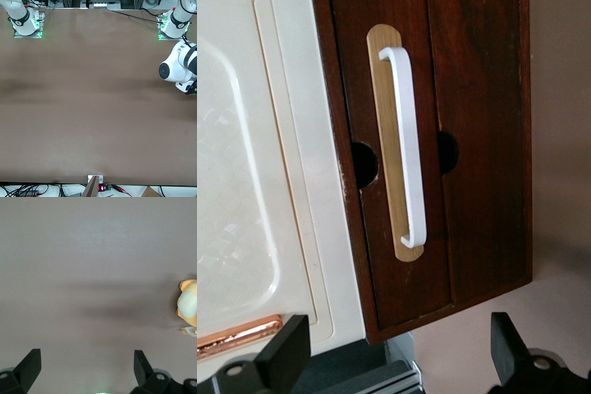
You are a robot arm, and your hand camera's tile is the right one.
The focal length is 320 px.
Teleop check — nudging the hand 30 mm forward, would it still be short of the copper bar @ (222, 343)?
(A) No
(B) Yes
(B)
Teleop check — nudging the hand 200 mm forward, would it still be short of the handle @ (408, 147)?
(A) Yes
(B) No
(B)
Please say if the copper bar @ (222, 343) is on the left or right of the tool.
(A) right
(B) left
(B)
